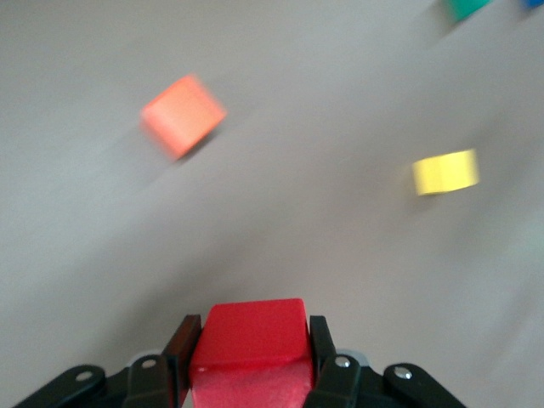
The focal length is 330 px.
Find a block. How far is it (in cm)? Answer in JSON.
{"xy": [252, 356], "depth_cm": 13.0}
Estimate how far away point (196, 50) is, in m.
0.352
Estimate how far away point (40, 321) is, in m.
0.284
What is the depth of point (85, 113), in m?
0.305
